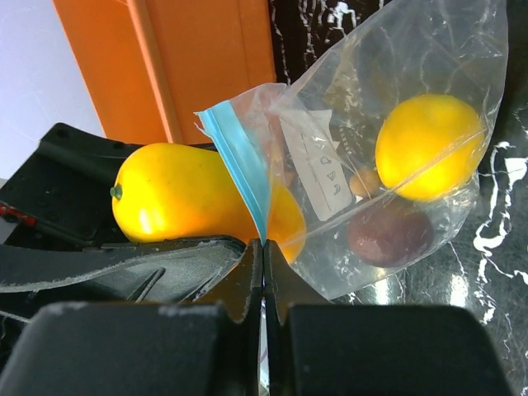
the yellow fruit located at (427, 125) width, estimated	2.7 inches
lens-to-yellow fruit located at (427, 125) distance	8.5 inches
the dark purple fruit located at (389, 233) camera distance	9.7 inches
